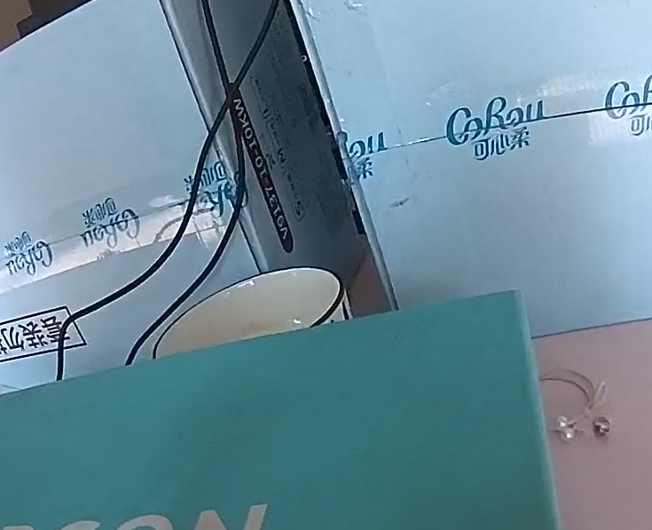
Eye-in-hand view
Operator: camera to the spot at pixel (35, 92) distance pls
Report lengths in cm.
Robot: It's about 38 cm away.
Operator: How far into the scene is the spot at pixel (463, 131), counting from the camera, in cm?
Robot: Maybe 34 cm.
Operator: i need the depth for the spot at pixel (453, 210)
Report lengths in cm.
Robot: Around 36 cm.
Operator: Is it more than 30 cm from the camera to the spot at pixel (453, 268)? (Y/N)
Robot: Y.
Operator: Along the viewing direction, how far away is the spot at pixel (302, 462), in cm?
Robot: Maybe 16 cm.
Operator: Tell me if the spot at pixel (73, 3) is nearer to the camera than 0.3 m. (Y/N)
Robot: N.
